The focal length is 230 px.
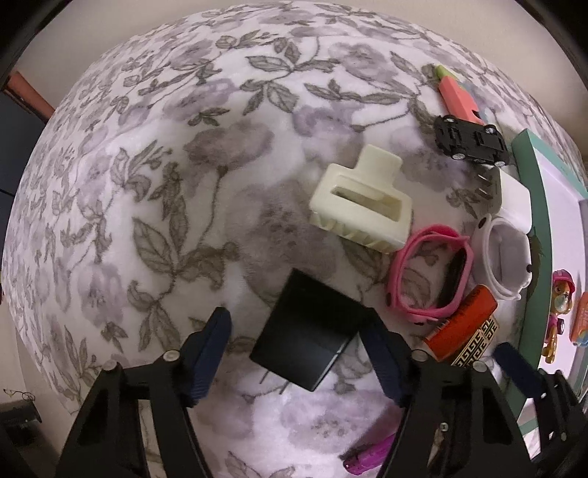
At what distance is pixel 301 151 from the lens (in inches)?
5.57

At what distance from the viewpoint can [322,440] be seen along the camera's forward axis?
0.112 metres

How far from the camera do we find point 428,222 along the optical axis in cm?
12.9

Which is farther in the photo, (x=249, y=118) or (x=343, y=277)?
(x=249, y=118)

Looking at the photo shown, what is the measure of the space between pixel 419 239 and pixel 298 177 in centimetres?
8.3

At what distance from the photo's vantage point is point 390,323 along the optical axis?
0.400ft

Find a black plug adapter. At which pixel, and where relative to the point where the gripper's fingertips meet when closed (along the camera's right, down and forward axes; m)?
(307, 338), offset (0.007, 0.004, -0.033)

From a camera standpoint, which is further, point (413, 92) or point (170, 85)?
point (170, 85)

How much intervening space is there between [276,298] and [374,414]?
0.335 feet

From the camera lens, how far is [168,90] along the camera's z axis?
0.166 meters

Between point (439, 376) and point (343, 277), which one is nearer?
point (439, 376)

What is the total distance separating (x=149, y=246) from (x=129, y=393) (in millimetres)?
110

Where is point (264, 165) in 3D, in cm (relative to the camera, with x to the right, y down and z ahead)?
(-1.9, -5.8, 14.2)

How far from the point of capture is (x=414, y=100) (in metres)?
0.144

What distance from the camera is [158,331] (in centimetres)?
13.0

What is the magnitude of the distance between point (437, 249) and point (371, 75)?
0.162 metres

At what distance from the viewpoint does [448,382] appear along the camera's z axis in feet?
0.191

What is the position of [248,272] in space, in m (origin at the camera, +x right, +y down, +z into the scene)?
(-0.026, 0.012, 0.132)
